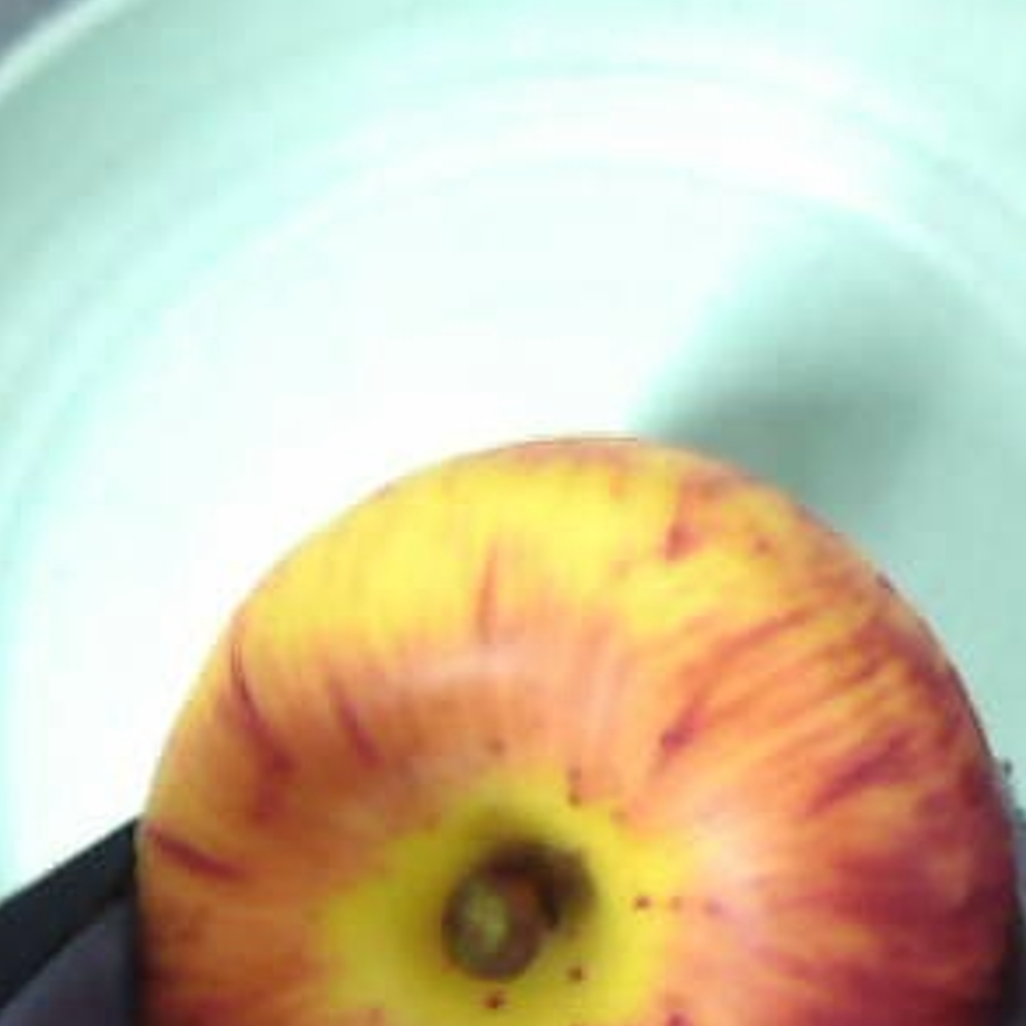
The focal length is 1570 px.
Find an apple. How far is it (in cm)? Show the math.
Location: (579, 821)
Endpoints: (141, 892), (1013, 892)
Size in pixels = 1013 - 141 = 872 px
Actual size ~ 6.6 cm
Distance = focal length * actual size / size in pixels = 1570 * 6.6 / 872 = 11.9 cm
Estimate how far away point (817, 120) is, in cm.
18.5
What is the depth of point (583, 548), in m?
0.12
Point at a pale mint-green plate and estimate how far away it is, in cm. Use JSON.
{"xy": [432, 159], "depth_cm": 19.5}
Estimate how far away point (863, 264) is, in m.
0.19
